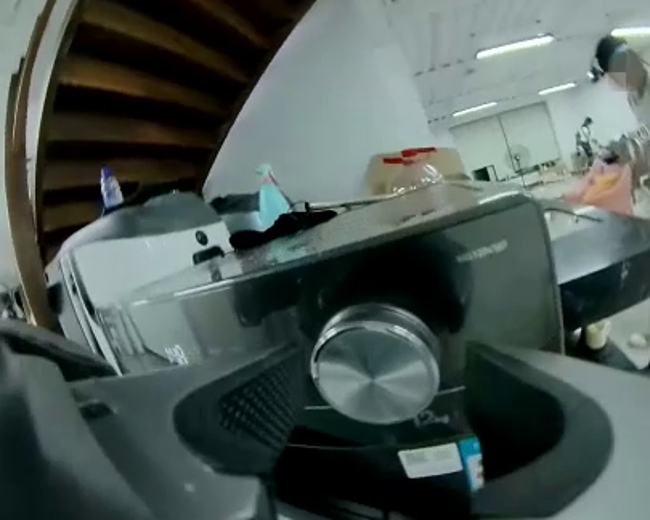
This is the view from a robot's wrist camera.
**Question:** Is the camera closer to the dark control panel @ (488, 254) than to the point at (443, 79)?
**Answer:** yes

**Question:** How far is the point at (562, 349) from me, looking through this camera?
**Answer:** The camera is 9 centimeters from the point at (562, 349).

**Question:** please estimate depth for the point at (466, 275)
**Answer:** Its depth is about 10 centimeters.

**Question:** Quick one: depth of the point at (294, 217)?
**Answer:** About 51 centimeters from the camera.

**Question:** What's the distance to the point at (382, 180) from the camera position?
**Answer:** Approximately 129 centimeters.

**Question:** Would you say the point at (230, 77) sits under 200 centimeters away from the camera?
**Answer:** yes

